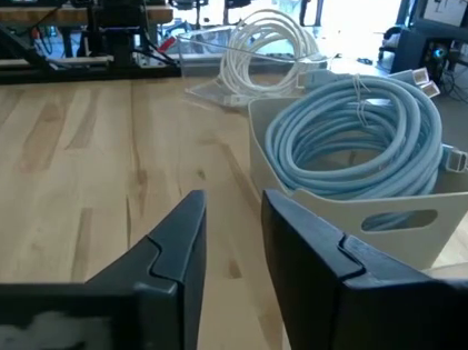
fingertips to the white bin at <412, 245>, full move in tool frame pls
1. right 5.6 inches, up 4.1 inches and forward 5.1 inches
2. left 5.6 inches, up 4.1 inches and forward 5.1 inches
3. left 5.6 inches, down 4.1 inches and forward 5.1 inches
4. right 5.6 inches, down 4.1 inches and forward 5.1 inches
4
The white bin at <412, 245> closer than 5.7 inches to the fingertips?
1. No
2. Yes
1
